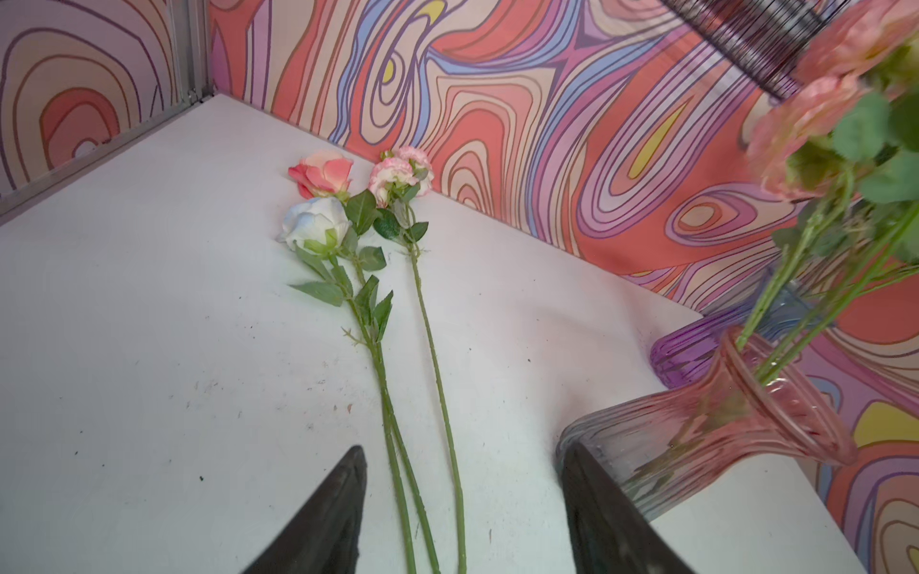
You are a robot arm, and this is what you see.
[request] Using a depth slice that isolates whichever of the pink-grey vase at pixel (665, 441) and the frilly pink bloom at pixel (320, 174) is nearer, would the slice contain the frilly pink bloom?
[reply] no
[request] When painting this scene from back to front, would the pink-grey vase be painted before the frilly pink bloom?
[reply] no
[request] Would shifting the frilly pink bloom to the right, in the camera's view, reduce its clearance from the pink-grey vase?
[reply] yes
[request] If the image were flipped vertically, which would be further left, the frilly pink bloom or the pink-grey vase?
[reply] the frilly pink bloom
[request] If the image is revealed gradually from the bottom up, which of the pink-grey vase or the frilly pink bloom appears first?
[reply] the pink-grey vase
